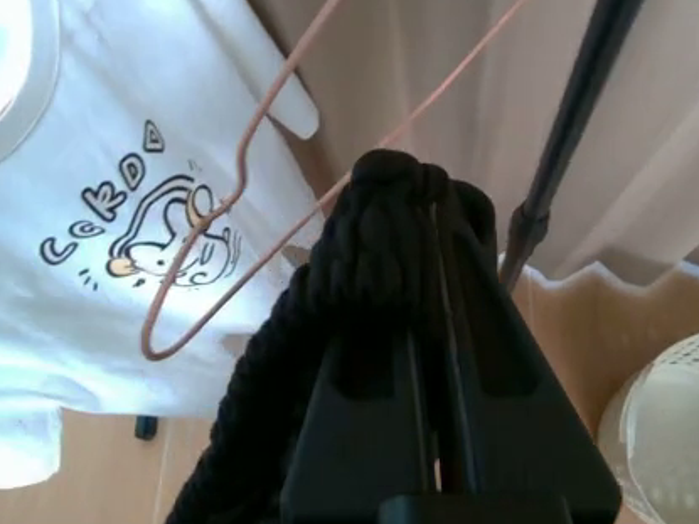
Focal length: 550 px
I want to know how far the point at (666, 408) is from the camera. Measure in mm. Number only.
1145
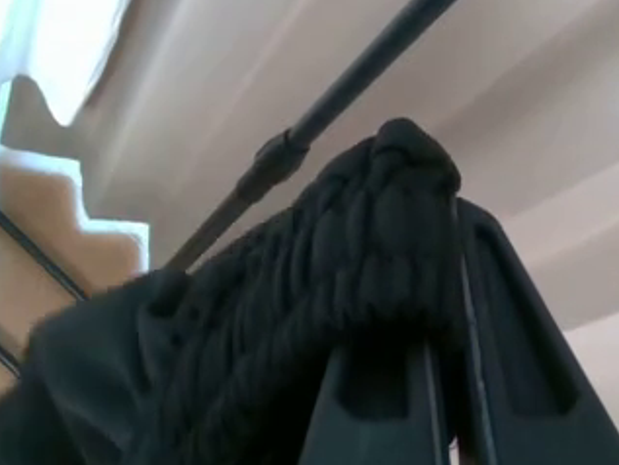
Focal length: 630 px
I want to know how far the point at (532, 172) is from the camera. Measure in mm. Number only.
631
